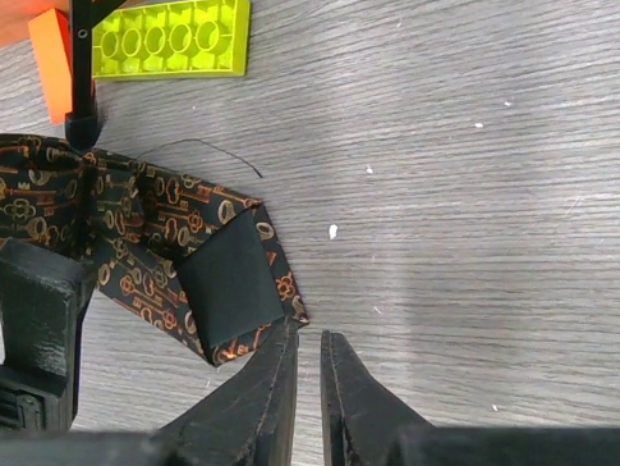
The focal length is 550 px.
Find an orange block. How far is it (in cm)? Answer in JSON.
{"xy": [51, 42], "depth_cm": 28.8}
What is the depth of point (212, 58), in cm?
24.7
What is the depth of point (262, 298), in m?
0.245
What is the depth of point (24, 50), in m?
0.329
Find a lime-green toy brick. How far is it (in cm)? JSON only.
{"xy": [183, 37], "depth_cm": 25.9}
